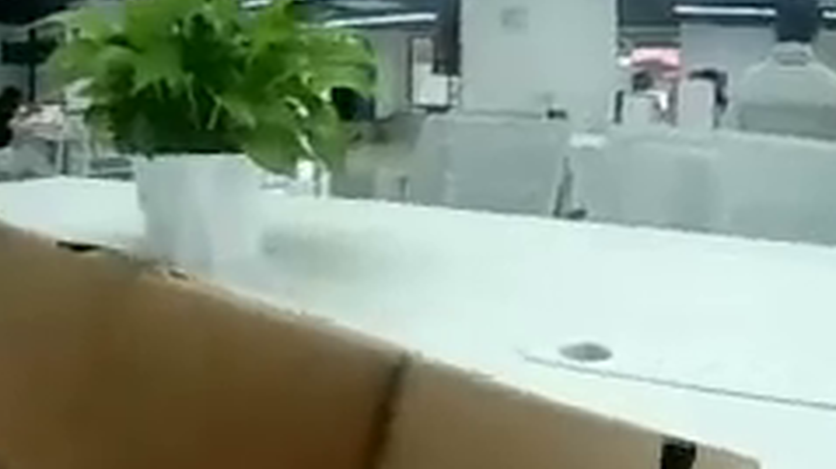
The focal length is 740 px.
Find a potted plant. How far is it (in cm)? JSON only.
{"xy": [211, 85], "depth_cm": 71.1}
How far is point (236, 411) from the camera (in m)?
0.080
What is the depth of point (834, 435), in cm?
37.1
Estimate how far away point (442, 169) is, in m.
1.832
